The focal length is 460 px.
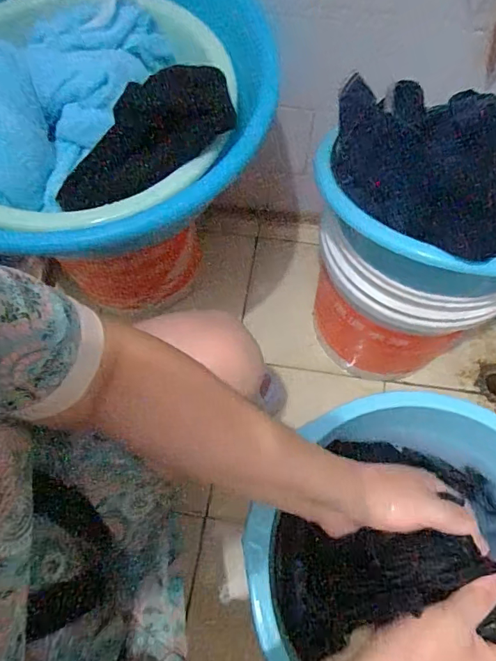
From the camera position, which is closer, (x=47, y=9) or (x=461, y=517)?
(x=461, y=517)

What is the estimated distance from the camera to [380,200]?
61.5cm

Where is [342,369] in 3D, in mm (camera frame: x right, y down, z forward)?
(188, 77, 911)

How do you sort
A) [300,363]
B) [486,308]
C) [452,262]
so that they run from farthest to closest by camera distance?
[300,363] > [486,308] > [452,262]

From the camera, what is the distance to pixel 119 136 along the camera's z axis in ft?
1.692

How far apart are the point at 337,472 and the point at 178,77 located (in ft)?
1.418

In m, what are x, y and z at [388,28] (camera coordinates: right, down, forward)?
(0.200, -0.429, 0.653)

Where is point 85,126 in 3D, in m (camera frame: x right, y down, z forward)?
(-0.179, -0.225, 0.508)

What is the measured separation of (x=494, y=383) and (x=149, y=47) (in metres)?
0.834

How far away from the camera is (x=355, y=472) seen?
1.078 feet

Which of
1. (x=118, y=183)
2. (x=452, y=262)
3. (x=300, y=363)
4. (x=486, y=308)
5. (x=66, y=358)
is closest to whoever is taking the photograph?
(x=66, y=358)

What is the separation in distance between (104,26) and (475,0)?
0.488 metres

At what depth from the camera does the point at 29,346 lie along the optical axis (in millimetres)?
287

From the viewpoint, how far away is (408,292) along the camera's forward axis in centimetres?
57.0

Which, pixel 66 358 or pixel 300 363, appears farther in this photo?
pixel 300 363

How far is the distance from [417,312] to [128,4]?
508 millimetres

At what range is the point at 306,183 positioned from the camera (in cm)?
90.7

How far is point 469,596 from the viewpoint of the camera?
0.297 metres

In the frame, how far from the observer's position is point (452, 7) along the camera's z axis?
627mm

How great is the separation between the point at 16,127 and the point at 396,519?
533mm

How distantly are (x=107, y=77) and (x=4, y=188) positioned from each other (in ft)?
0.542

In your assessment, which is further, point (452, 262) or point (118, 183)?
point (118, 183)

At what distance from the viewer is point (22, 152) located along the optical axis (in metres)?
0.506
